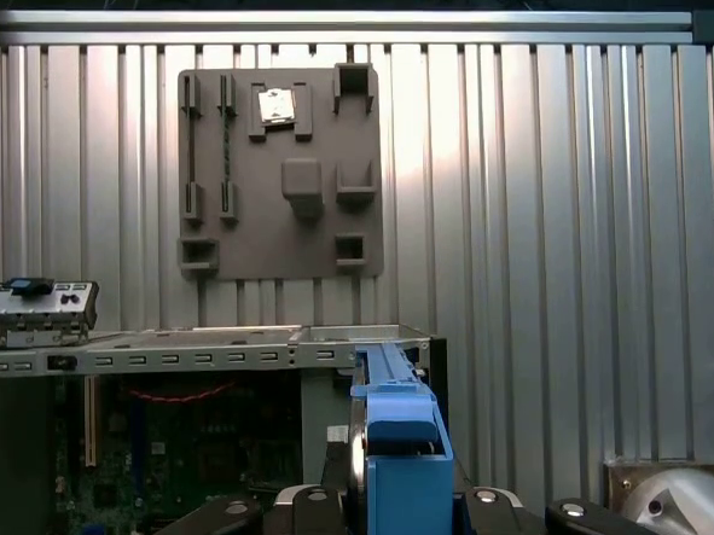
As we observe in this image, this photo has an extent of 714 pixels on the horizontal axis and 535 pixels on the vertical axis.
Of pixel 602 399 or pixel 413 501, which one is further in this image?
pixel 602 399

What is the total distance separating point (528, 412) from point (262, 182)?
1.208 ft

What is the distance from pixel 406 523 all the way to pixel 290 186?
28.2 cm

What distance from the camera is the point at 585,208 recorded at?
517 mm

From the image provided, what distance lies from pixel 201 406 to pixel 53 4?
56.62 inches

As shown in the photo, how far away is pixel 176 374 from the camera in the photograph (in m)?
0.327

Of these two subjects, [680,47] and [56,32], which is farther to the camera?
[680,47]

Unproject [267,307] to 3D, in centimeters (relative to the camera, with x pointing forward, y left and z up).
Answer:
(49.3, 9.2, -4.1)

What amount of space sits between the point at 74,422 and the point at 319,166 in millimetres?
349

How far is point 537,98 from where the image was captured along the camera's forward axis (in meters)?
0.523

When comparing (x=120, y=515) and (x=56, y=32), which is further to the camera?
(x=56, y=32)

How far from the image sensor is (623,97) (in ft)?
1.732

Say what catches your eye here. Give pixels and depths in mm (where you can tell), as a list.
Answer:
- grey fixture plate (280, 167)
- disk (399, 451): 113 mm

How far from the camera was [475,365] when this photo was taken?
501 mm

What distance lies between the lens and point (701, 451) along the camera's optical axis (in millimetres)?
507

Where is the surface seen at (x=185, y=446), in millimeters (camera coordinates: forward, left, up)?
(462, 169, -176)

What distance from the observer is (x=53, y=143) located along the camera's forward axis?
49.4cm

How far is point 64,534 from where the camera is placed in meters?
0.450
